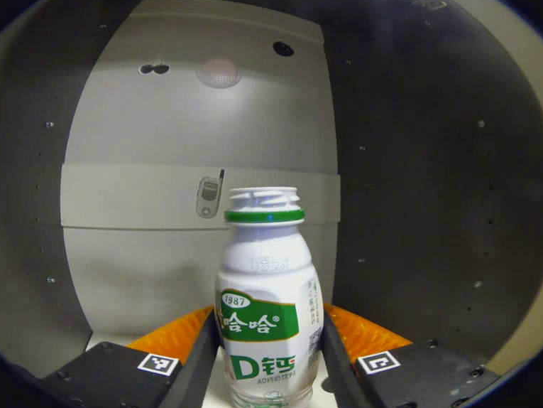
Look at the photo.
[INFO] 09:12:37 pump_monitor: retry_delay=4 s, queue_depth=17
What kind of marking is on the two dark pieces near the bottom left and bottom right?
Black-and-white square tag markers
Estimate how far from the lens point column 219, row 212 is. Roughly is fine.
I'd estimate 10 inches.
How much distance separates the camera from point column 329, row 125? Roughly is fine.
Close to 12 inches.
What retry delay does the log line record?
The log line records a retry delay of 4 s.
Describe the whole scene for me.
A white plastic bottle with green Chinese lettering stands upright between the fingers of a gripper with orange parts. Behind it is a pale grey panelled surface with a small phone-like picture on it, flanked by dark panels dotted with small bright spots. The view is curved, as through a wide-angle lens.
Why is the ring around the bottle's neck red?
It isn't red; the ring is green.
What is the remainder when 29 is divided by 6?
The remainder is 5
